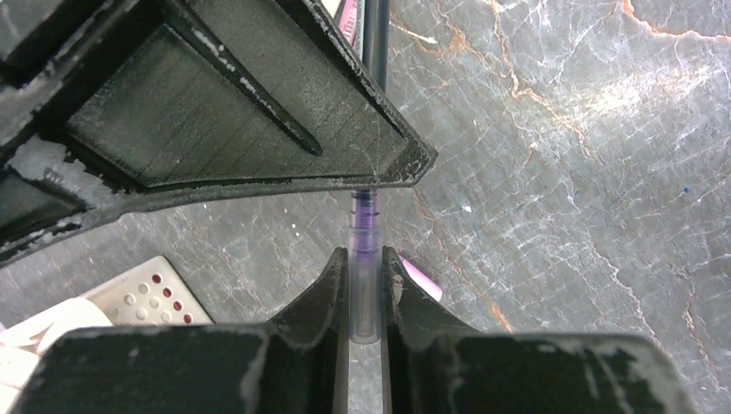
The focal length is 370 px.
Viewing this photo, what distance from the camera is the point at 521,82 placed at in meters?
0.22

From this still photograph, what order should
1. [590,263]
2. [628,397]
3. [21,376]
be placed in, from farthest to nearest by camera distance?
1. [21,376]
2. [590,263]
3. [628,397]

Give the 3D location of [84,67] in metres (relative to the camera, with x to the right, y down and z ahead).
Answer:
(-0.050, -0.024, 0.064)

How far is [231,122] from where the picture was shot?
0.09 metres

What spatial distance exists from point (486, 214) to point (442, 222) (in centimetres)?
3.0

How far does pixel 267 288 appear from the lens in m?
0.32

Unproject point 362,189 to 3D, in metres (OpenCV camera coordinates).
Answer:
(-0.003, -0.006, 0.116)

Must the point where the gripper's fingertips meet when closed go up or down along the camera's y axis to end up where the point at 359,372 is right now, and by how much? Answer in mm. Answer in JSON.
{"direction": "down", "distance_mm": 23}

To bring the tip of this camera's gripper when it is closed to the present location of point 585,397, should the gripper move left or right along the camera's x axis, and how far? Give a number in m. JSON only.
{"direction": "right", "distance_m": 0.020}

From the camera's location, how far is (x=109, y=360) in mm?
32

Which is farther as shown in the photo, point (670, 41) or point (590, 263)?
point (590, 263)

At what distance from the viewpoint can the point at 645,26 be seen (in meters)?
0.20

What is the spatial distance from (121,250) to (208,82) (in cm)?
33.2

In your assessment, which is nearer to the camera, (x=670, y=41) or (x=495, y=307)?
(x=670, y=41)

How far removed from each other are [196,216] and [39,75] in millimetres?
265

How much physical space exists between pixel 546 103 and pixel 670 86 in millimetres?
64

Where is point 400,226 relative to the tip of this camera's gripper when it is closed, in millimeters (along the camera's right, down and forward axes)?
(23, -5, 123)

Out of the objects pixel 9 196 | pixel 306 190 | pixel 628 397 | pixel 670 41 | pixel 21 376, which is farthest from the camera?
pixel 21 376

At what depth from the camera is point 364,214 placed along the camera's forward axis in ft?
0.39

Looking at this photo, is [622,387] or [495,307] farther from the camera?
[495,307]

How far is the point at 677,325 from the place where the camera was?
255 mm

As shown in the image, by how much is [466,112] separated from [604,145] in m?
0.08

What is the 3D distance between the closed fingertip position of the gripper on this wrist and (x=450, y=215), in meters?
0.13

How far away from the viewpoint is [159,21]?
7.3cm

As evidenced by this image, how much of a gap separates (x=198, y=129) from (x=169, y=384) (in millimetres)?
66

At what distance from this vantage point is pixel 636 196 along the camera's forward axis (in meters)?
0.23

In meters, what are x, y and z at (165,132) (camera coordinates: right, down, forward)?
(-0.045, -0.017, 0.081)
